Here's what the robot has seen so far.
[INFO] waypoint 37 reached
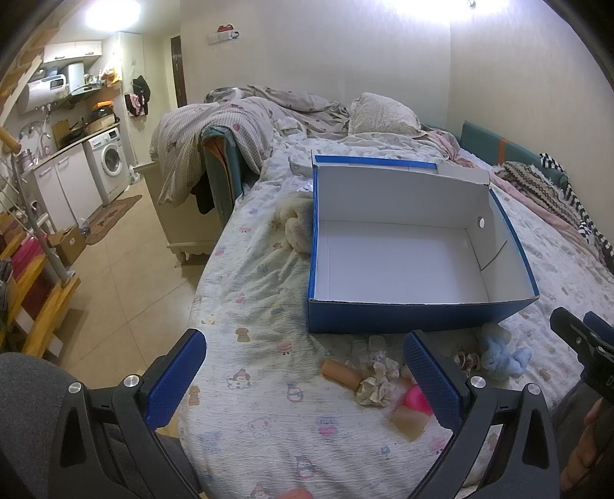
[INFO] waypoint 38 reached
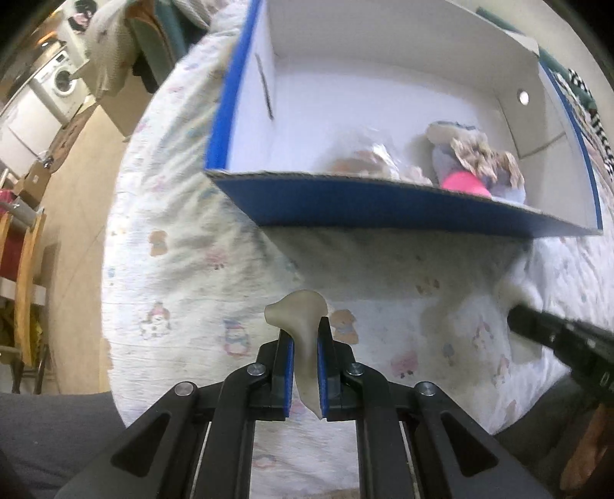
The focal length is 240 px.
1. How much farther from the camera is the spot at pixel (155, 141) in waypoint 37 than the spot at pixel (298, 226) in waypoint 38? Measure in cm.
52 cm
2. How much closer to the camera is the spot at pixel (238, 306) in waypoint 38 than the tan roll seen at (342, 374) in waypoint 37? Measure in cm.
9 cm
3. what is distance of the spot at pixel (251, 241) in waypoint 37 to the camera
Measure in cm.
46 cm
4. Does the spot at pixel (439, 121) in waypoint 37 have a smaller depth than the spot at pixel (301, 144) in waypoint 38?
no
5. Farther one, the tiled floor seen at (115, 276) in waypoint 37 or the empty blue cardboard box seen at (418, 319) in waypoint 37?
the tiled floor
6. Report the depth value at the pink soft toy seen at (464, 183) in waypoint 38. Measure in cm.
15 cm
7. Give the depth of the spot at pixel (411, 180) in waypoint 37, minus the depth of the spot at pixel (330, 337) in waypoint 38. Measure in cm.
25 cm
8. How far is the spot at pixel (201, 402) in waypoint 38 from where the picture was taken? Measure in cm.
7 cm
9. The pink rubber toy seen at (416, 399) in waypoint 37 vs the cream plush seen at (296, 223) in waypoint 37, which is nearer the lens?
the pink rubber toy
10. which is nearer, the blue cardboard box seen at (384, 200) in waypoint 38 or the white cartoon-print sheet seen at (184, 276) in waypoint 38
the blue cardboard box
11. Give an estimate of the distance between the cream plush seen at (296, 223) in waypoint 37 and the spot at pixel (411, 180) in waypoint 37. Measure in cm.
22 cm
